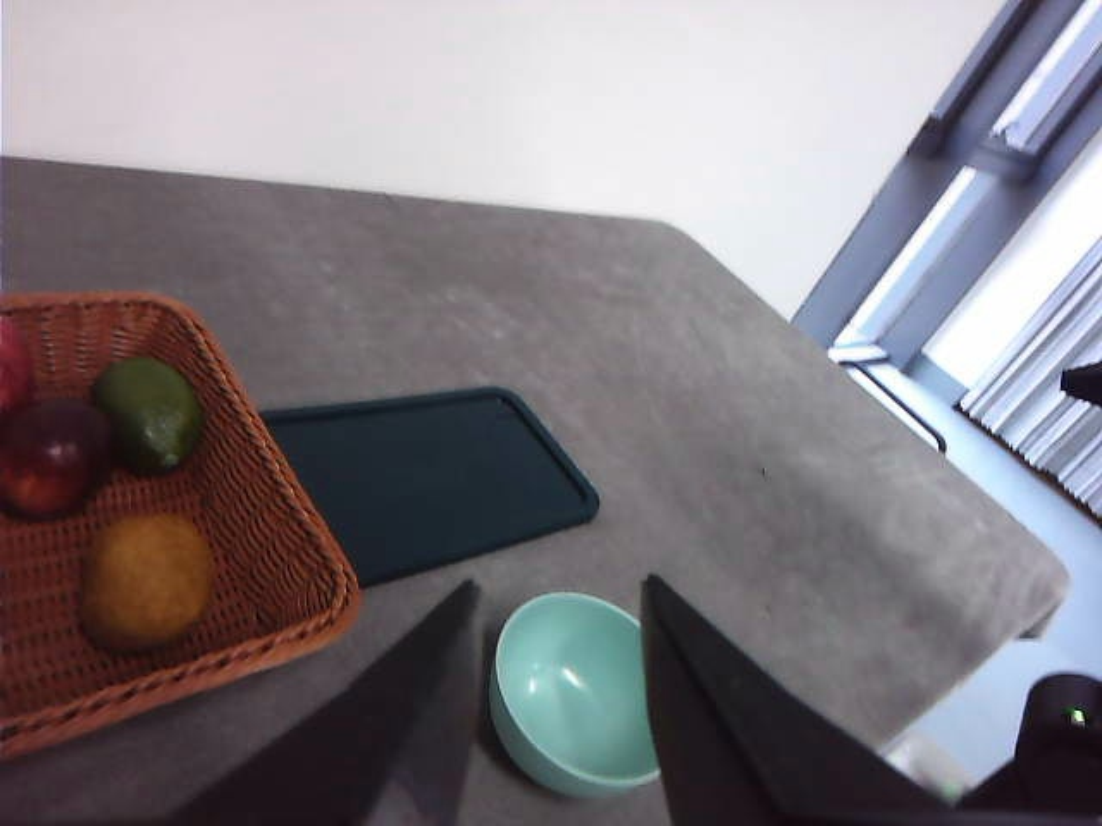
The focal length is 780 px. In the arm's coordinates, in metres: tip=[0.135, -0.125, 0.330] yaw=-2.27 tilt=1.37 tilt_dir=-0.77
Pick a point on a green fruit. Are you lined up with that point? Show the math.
Green fruit: at (150, 405)
Going straight down, the gripper lands: below the picture
Offset right in the picture: about -0.174 m
Offset up in the picture: about 0.302 m
Picture right, in the arm's axes = (cos(yaw), sin(yaw)) = (cos(-2.27), sin(-2.27)) = (-0.644, -0.765)
Picture up, in the arm's axes = (-sin(yaw), cos(yaw)) = (0.765, -0.644)
Move = offset right * picture right + offset up * picture up = -0.174 * (-0.644, -0.765) + 0.302 * (0.765, -0.644) = (0.343, -0.061) m
Goal = tip + move = (0.135, -0.125) + (0.343, -0.061) = (0.478, -0.186) m
Distance to move = sqrt(0.343^2 + (-0.061)^2) = 0.348 m
Lined up (within 0.02 m)? 0.348 >= 0.02, so no
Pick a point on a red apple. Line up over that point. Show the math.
Red apple: at (55, 456)
Going straight down, the gripper lands: below the picture
Offset right in the picture: about -0.196 m
Offset up in the picture: about 0.243 m
Picture right, in the arm's axes = (cos(yaw), sin(yaw)) = (cos(-2.27), sin(-2.27)) = (-0.644, -0.765)
Picture up, in the arm's axes = (-sin(yaw), cos(yaw)) = (0.765, -0.644)
Move = offset right * picture right + offset up * picture up = -0.196 * (-0.644, -0.765) + 0.243 * (0.765, -0.644) = (0.312, -0.007) m
Goal = tip + move = (0.135, -0.125) + (0.312, -0.007) = (0.447, -0.132) m
Distance to move = sqrt(0.312^2 + (-0.007)^2) = 0.312 m
Already lined up (within 0.02 m)? 0.312 >= 0.02, so no
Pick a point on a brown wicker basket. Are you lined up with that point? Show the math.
Brown wicker basket: at (284, 584)
Going straight down, the gripper lands: below the picture
Offset right in the picture: about -0.067 m
Offset up in the picture: about 0.229 m
Picture right, in the arm's axes = (cos(yaw), sin(yaw)) = (cos(-2.27), sin(-2.27)) = (-0.644, -0.765)
Picture up, in the arm's axes = (-sin(yaw), cos(yaw)) = (0.765, -0.644)
Move = offset right * picture right + offset up * picture up = -0.067 * (-0.644, -0.765) + 0.229 * (0.765, -0.644) = (0.218, -0.096) m
Goal = tip + move = (0.135, -0.125) + (0.218, -0.096) = (0.353, -0.221) m
Distance to move = sqrt(0.218^2 + (-0.096)^2) = 0.238 m
Lined up (within 0.02 m)? 0.238 >= 0.02, so no
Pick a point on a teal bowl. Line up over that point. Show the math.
Teal bowl: at (569, 689)
Going straight down, the gripper lands: below the picture
Offset right in the picture: about 0.117 m
Offset up in the picture: about 0.238 m
Picture right, in the arm's axes = (cos(yaw), sin(yaw)) = (cos(-2.27), sin(-2.27)) = (-0.644, -0.765)
Picture up, in the arm's axes = (-sin(yaw), cos(yaw)) = (0.765, -0.644)
Move = offset right * picture right + offset up * picture up = 0.117 * (-0.644, -0.765) + 0.238 * (0.765, -0.644) = (0.107, -0.243) m
Goal = tip + move = (0.135, -0.125) + (0.107, -0.243) = (0.242, -0.368) m
Distance to move = sqrt(0.107^2 + (-0.243)^2) = 0.266 m
Already lined up (within 0.02 m)? 0.266 >= 0.02, so no
